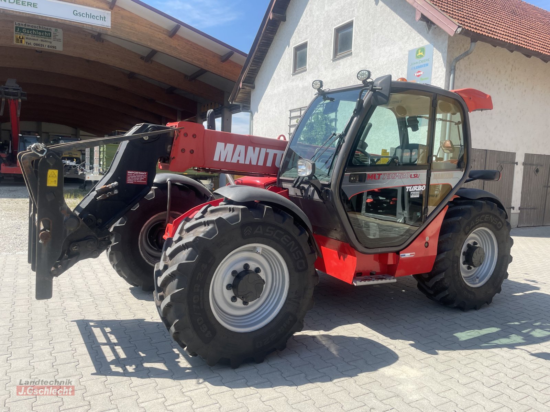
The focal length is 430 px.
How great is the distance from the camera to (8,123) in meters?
37.5

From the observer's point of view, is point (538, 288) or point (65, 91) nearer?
point (538, 288)

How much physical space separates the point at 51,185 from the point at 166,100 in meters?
20.3

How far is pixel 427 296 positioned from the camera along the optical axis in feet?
16.1

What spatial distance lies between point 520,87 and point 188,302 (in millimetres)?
10979

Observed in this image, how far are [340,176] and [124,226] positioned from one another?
2.43 m

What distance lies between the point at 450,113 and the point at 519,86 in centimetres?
799

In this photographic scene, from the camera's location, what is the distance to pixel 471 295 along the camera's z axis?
4621mm

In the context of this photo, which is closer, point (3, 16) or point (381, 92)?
point (381, 92)

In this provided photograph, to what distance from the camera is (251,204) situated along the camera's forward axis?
11.2ft

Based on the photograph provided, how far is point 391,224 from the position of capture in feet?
13.8

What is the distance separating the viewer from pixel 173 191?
484cm

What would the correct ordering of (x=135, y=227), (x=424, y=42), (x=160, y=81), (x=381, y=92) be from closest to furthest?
1. (x=381, y=92)
2. (x=135, y=227)
3. (x=424, y=42)
4. (x=160, y=81)

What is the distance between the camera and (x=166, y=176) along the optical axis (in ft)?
16.6

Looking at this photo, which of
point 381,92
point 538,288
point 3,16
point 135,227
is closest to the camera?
point 381,92

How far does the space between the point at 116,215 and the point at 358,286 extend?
10.3 feet

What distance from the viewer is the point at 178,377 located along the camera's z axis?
10.0 ft

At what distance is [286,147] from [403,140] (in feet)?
3.86

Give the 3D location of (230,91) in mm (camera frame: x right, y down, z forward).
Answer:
(-2071, -5390, 20000)

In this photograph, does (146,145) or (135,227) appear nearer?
(146,145)

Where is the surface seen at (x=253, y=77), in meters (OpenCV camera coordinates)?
(-0.84, -5.09, 16.92)

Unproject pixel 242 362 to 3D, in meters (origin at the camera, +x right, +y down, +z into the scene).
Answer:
(-0.25, 1.20, 3.28)

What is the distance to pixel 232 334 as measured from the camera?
3.22 m
